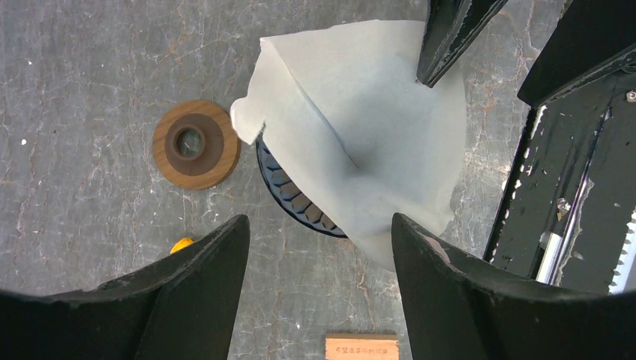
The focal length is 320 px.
**Is it the surface at (336, 242) or the surface at (352, 100) that's closer to the camera?**
The surface at (352, 100).

**What is the distance between the camera and the surface at (43, 256)? [millimeters]**
386 millimeters.

**Less than 63 millimeters from the camera: is that where the surface at (545, 85) is? (Y/N)**
N.

**depth from camera for the surface at (115, 269)
[millimeters]**
376 millimeters.

**Is the surface at (506, 178) nearer than 600 millimeters to the camera or not? (Y/N)**
Y.

**Could you estimate how far the surface at (502, 92) is from the camera? [millimeters]**
340 millimeters.

